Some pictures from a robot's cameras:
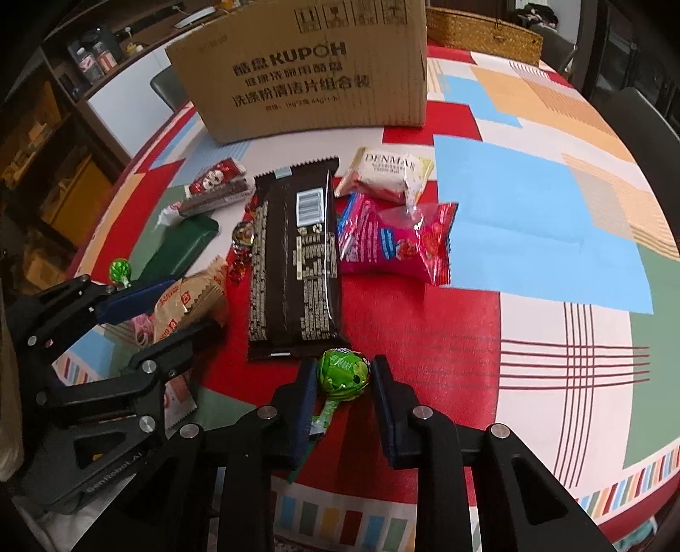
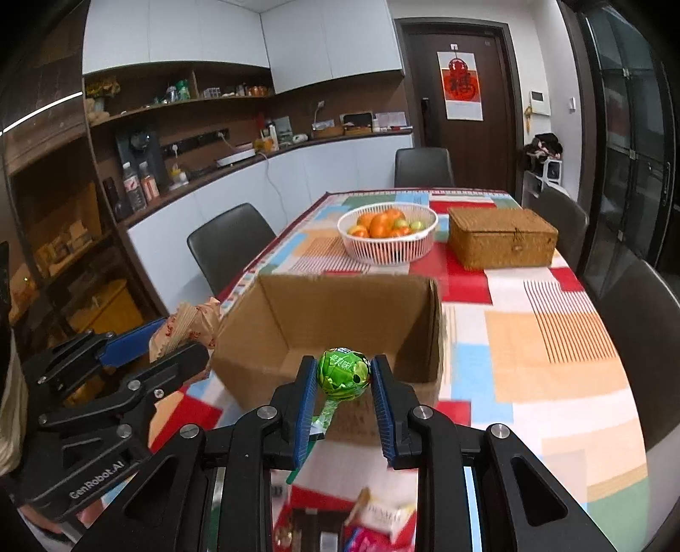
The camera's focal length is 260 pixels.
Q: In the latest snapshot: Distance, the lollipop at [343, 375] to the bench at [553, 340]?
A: 16.5 in
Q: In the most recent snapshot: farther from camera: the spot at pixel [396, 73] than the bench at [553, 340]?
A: Yes
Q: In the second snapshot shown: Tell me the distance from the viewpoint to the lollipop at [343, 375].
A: 4.1 in
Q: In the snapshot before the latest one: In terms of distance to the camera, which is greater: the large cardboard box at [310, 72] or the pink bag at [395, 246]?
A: The large cardboard box
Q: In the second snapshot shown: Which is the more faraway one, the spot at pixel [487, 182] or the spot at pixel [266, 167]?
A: The spot at pixel [487, 182]
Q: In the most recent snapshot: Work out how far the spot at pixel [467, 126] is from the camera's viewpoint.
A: 69.3 in
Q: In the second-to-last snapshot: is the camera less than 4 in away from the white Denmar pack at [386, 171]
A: No
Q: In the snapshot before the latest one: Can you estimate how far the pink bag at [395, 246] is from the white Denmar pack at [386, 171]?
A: 2.3 in
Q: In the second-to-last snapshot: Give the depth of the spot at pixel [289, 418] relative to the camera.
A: 3.0 in
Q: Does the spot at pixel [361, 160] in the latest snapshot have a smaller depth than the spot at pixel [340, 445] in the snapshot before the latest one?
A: No
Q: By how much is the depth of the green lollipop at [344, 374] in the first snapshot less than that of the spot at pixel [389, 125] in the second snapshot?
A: 66.0 in
